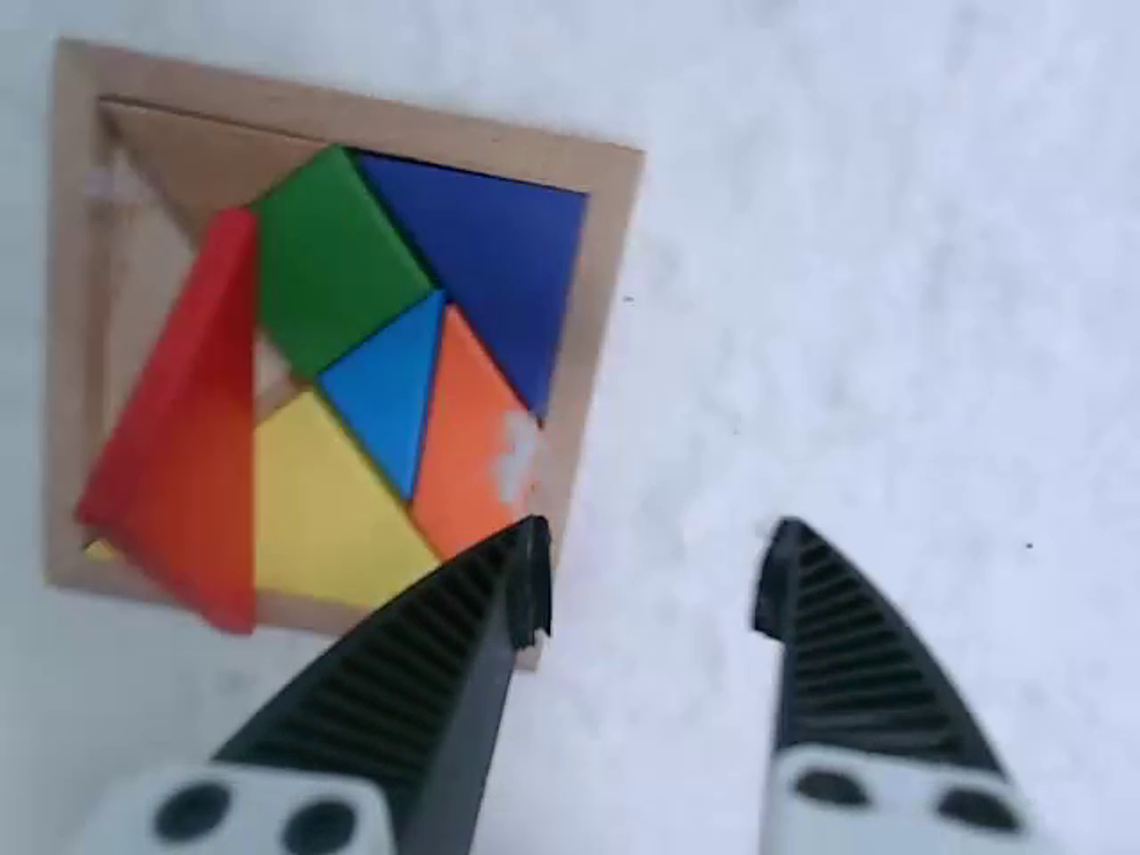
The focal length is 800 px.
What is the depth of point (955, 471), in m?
0.183
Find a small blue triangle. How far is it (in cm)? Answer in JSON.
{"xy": [378, 383], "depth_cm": 17.2}
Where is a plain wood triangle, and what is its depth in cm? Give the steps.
Pixel: (207, 164)
Edges: (192, 235), (214, 121)
Size in pixels = √((214 - 192)² + (235 - 121)²) = 116 px
True size ≈ 2.4 cm
Depth = focal length · true size / size in pixels = 800 · 2.4 / 116 = 16.6 cm
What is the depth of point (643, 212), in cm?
17.2
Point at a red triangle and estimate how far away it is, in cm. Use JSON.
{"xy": [168, 494], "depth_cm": 14.4}
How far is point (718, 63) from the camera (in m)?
0.164
